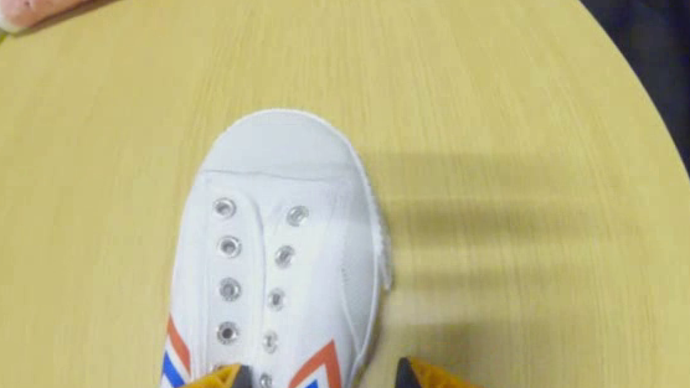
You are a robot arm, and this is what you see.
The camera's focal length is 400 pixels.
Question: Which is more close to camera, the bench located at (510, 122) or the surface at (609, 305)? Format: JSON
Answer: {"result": "surface at (609, 305)"}

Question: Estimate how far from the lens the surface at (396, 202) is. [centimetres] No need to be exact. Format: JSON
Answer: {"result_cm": 19}

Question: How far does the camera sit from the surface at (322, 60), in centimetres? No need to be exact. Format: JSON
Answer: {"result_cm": 25}

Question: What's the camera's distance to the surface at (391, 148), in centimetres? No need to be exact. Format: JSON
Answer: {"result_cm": 21}

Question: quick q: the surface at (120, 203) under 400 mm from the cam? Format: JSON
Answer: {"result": true}

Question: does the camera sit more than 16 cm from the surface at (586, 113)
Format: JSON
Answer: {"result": true}

